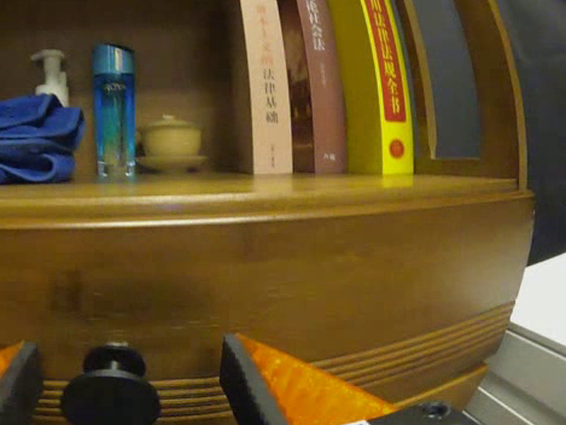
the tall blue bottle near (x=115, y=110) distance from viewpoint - 44.1 cm
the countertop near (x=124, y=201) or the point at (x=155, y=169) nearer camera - the countertop near (x=124, y=201)
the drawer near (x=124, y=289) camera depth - 16.7 cm
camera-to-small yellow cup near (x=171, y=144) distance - 44.9 cm
